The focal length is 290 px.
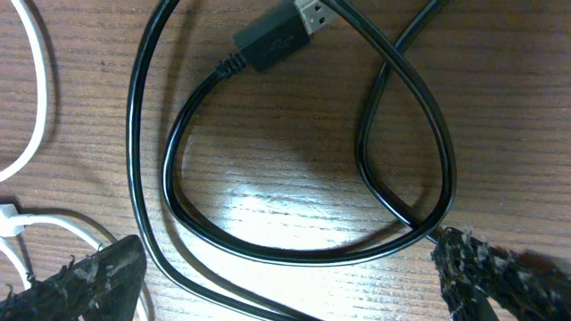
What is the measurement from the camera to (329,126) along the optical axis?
107 mm

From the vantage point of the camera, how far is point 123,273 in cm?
7.9

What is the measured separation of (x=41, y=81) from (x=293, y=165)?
0.337ft

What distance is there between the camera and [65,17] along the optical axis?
0.350 feet

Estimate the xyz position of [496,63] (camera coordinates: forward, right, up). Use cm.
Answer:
(9.6, 7.2, 3.2)

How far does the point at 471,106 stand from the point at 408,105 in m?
0.022

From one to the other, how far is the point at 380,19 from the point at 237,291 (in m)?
0.121

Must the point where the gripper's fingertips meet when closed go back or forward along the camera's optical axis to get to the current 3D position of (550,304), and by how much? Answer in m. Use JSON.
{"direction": "back", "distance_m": 0.038}

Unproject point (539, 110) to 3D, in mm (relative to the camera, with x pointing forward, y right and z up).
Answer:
(98, 88, 17)

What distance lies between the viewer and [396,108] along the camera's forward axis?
0.103m

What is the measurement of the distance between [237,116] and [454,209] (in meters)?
0.089

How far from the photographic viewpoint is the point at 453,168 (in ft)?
0.324

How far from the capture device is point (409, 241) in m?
0.108

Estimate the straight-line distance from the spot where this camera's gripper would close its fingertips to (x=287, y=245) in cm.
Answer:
2.4

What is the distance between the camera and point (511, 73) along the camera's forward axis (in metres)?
0.097

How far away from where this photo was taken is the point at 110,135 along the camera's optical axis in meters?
0.116

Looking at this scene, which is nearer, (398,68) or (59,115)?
(398,68)

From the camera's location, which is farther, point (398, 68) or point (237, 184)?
point (237, 184)

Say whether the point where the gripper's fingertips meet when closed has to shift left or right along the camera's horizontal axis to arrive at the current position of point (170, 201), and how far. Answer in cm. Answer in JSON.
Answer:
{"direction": "left", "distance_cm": 4.5}

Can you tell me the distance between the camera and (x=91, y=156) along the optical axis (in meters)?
0.119

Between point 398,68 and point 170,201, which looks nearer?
point 398,68

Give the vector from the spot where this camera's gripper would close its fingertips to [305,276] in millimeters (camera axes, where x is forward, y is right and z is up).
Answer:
(26, 10, -15)

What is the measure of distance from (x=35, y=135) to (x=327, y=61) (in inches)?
4.67

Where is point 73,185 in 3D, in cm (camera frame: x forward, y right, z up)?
(12.2, -8.9, -1.1)

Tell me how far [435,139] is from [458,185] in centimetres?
2.2
